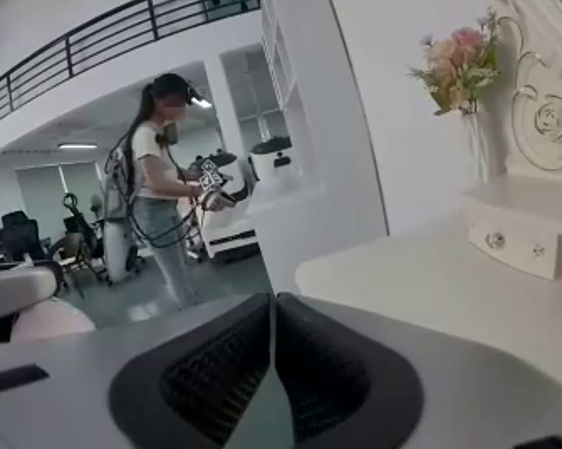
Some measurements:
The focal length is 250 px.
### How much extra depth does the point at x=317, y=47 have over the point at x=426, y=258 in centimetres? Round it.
Approximately 48 cm

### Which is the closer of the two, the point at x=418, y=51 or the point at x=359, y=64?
The point at x=418, y=51

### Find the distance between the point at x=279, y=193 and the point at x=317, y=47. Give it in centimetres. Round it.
Approximately 74 cm

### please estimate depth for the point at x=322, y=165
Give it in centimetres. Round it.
Approximately 104 cm

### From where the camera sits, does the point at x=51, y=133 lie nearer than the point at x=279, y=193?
No

